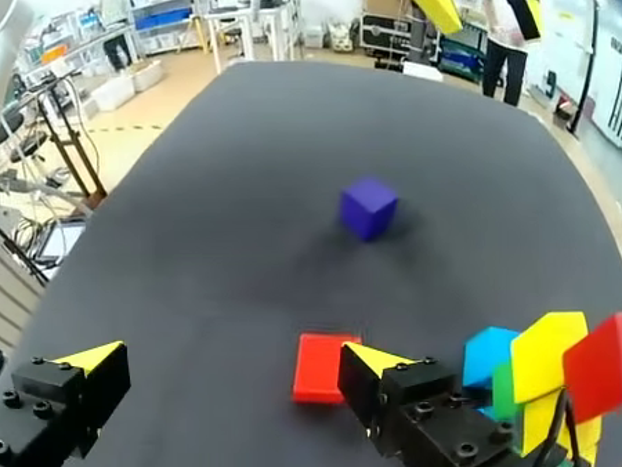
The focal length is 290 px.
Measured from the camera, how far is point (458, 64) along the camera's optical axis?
308.9cm

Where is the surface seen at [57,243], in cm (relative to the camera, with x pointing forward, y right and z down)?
(64.7, -76.6, 2.5)

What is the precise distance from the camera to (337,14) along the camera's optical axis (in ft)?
9.937

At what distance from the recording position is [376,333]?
16.8 cm

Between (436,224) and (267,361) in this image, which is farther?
(436,224)

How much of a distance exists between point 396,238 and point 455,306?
6.8cm

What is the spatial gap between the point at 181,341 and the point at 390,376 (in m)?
0.132

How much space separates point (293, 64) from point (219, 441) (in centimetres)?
55.9

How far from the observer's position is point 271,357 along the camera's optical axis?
155 mm

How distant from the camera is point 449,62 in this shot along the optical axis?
121.82 inches

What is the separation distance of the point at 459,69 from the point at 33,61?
17.925 ft

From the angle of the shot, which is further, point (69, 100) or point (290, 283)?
point (69, 100)

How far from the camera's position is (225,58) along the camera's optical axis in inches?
112.97

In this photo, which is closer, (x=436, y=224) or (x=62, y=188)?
(x=436, y=224)

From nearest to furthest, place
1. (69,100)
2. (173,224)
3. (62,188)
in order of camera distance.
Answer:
(173,224)
(62,188)
(69,100)

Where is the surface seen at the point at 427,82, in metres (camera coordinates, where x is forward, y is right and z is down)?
(0.468, 0.235, -0.279)

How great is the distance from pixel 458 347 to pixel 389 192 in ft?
0.381

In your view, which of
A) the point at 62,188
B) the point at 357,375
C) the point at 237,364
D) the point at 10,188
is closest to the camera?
the point at 357,375

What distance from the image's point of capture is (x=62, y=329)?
0.472 feet

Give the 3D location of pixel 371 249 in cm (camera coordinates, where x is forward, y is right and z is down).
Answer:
(21.0, 4.4, 1.1)

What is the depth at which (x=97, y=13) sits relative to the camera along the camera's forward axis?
5.859ft

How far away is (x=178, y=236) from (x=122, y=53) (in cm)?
402.2

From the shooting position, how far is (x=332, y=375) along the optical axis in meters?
0.123
